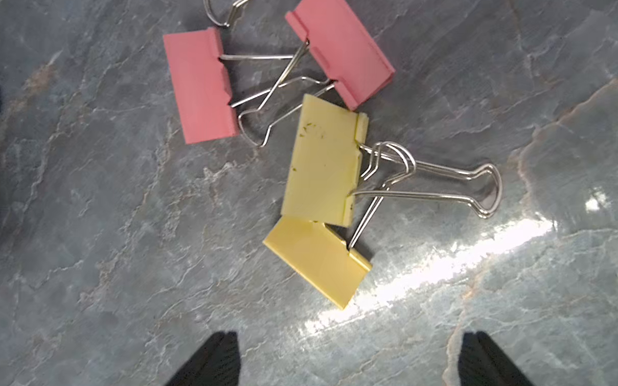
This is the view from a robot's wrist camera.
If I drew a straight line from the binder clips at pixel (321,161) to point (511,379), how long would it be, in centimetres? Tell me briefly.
About 10.1 cm.
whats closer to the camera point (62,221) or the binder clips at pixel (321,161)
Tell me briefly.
It's the binder clips at pixel (321,161).
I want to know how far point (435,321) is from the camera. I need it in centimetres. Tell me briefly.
Its depth is about 17.8 cm.
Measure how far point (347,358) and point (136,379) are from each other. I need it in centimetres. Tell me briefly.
I'd say 14.7 cm.
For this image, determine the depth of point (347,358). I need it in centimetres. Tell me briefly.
19.9 cm, roughly.
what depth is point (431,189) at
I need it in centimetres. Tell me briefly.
The camera is 16.4 cm from point (431,189).
